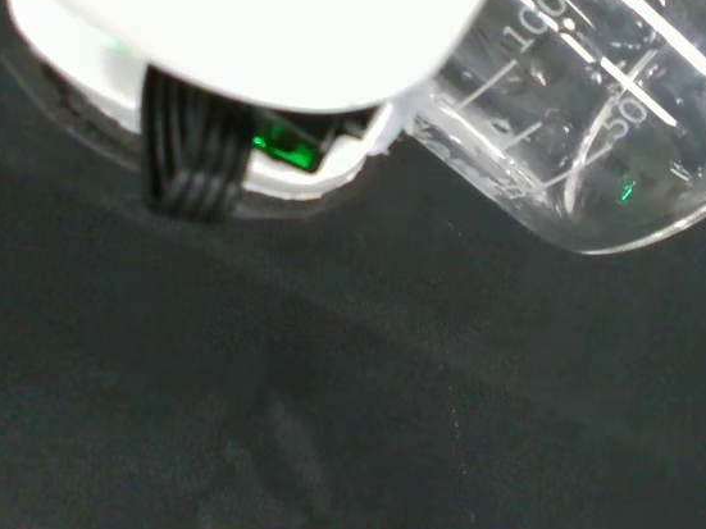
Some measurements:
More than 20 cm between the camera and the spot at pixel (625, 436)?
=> yes
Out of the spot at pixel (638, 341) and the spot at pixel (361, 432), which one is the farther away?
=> the spot at pixel (638, 341)
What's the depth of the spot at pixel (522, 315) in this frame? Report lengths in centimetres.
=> 28.4 cm
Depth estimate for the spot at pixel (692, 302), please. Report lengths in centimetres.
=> 30.9 cm
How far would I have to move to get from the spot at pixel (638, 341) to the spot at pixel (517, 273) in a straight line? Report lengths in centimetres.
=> 5.7 cm
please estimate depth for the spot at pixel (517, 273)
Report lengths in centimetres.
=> 28.5 cm
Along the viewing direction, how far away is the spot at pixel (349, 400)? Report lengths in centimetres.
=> 25.9 cm
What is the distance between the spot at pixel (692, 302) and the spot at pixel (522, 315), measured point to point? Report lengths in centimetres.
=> 7.7 cm
